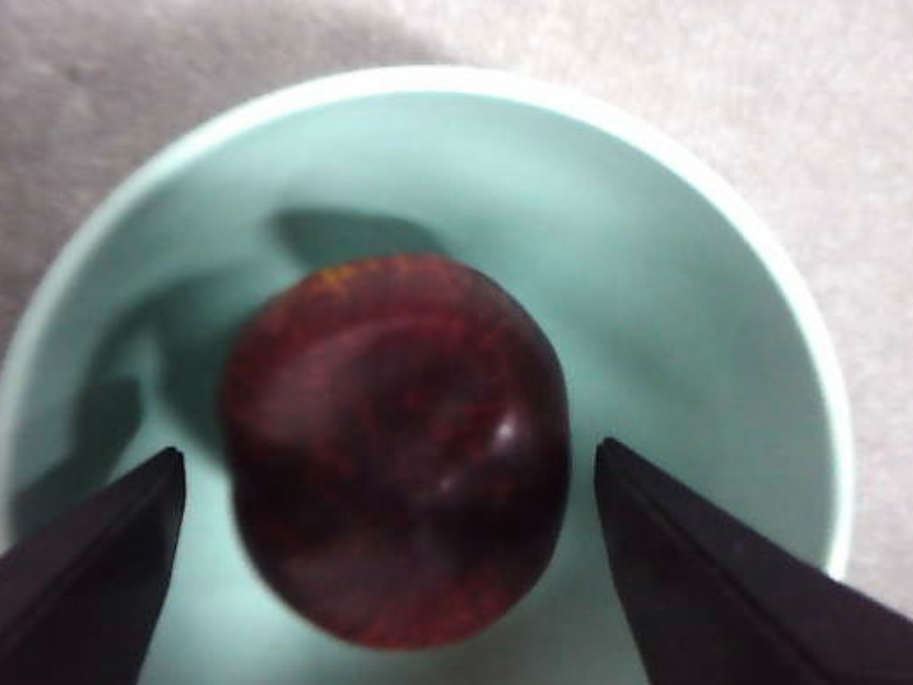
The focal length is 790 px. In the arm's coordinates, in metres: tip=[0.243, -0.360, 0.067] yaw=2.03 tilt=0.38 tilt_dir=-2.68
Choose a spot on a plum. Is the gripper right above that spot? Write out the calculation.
Plum: pixel (397, 451)
Going straight down, the gripper lands at: (399, 466)
Offset right in the image ≈ 0.000 m
Offset up in the image ≈ 0.005 m
Image right, in the arm's axes = (cos(yaw), sin(yaw)) = (cos(2.03), sin(2.03)) = (-0.443, 0.896)
Image up, in the arm's axes = (-sin(yaw), cos(yaw)) = (-0.896, -0.443)
Move = offset right × image right + offset up × image up = 0.000 × (-0.443, 0.896) + 0.005 × (-0.896, -0.443) = (-0.004, -0.002) m
Target = tip + move = (0.243, -0.360) + (-0.004, -0.002) = (0.239, -0.362) m
Distance to move = √((-0.004)² + (-0.002)²) = 0.004 m
Lined up (within 0.02 m)? 0.004 < 0.02, so yes
